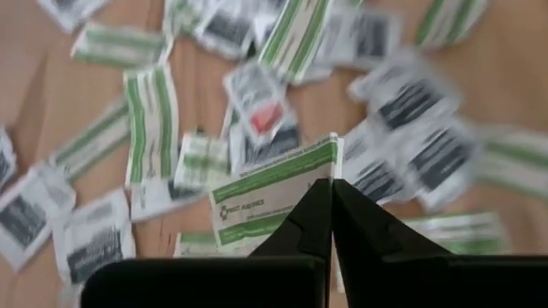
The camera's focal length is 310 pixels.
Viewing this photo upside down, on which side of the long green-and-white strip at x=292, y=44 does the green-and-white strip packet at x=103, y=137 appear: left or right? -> Right.
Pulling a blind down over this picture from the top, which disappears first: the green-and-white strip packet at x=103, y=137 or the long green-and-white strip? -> The long green-and-white strip.
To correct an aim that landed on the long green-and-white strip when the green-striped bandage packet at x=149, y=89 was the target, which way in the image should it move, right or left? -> Left.
